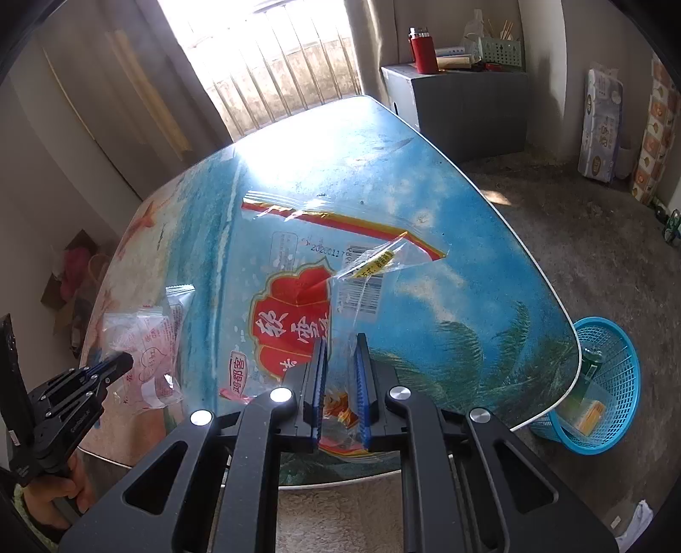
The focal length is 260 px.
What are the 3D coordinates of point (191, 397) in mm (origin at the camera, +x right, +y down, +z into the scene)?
(-126, 100, 189)

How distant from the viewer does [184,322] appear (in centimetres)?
24.0

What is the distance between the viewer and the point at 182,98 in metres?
0.797

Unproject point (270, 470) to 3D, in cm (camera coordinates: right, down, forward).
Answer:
(-1.5, 4.4, 4.9)

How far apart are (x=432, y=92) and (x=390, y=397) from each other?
1017 mm

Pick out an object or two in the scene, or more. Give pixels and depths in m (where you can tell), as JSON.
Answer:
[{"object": "table", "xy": [468, 238], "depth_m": 0.195}, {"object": "flask", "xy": [421, 49]}, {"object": "mesh basket", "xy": [613, 383]}, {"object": "cabinet", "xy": [464, 106], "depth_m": 0.756}, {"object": "big red-labelled clear bag", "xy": [293, 298]}]

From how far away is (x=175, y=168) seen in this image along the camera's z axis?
1.117m

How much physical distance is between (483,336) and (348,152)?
11.17 inches

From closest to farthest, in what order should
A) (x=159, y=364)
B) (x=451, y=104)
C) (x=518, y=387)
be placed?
(x=518, y=387) → (x=159, y=364) → (x=451, y=104)

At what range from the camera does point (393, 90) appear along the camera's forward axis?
91.6 cm

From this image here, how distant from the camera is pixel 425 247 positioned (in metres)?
0.204

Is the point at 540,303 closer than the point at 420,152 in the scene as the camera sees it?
Yes

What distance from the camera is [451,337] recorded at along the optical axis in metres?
0.161

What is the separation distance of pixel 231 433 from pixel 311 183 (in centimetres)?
29.2

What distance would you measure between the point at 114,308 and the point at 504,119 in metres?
1.383

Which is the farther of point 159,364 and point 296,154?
point 296,154

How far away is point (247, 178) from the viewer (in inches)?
14.74

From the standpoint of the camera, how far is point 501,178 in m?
0.856
